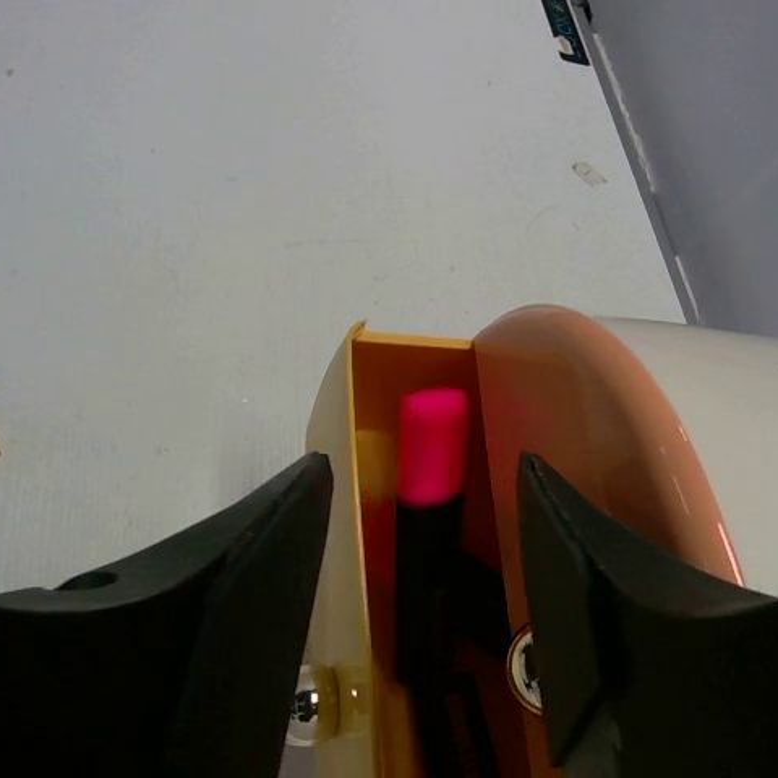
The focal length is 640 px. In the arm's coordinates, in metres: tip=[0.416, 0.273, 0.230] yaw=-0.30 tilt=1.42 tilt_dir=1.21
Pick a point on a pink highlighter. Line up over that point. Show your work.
Pink highlighter: at (433, 446)
Spot straight below the gripper: (290, 623)
Error right in the image ≈ 0.015 m
Error up in the image ≈ 0.026 m
Image right, in the arm's axes = (cos(yaw), sin(yaw)) = (cos(-0.30), sin(-0.30)) = (0.955, -0.296)
Image up, in the arm's axes = (-sin(yaw), cos(yaw)) = (0.296, 0.955)
Move = error right × image right + error up × image up = 0.015 × (0.955, -0.296) + 0.026 × (0.296, 0.955) = (0.022, 0.020) m
Target = tip + move = (0.416, 0.273) + (0.022, 0.020) = (0.438, 0.293) m
Length of the move = √(0.022² + 0.020²) = 0.030 m
Lined up before moving (within 0.02 m)? 0.030 ≥ 0.02, so no
